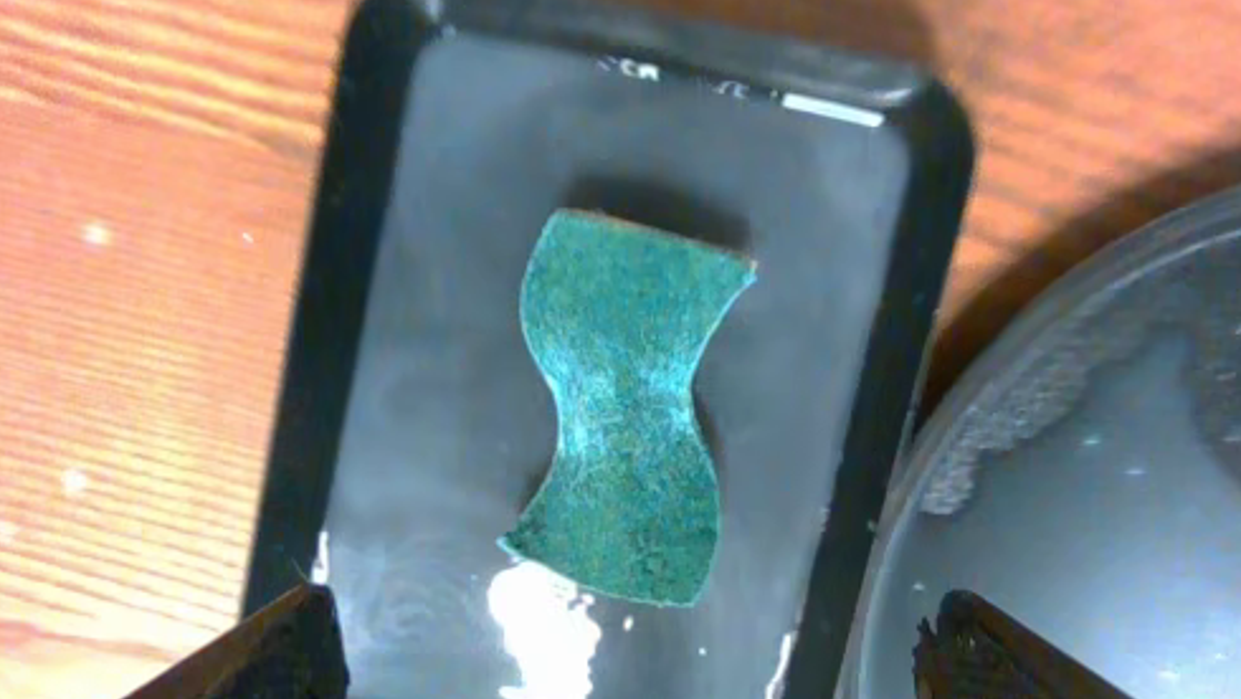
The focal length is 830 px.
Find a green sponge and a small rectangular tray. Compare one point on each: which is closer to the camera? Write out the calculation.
Green sponge: at (631, 289), depth ≈ 25.0 cm
Small rectangular tray: at (535, 100), depth ≈ 27.6 cm
Comparison: 25.0 < 27.6
Answer: green sponge
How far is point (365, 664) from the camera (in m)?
0.30
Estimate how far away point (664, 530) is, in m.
0.26
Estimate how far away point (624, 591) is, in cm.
26.0
